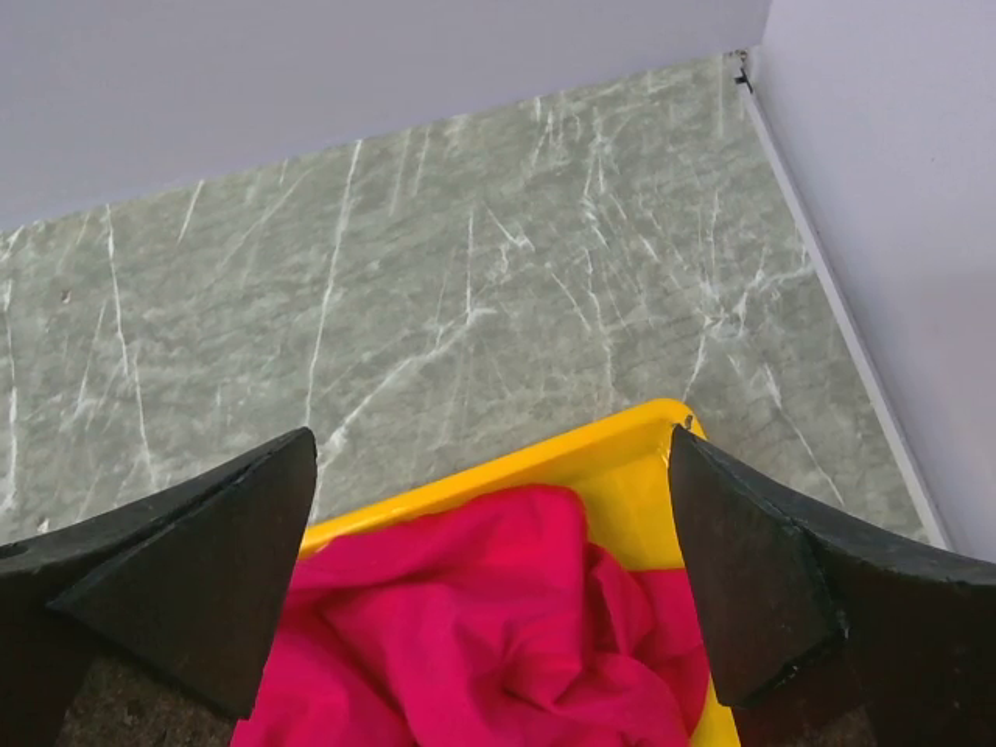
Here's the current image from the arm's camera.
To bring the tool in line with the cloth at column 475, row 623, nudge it left.
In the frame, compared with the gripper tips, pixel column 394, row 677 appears lower.
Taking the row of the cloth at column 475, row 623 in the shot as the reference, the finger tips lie above it.
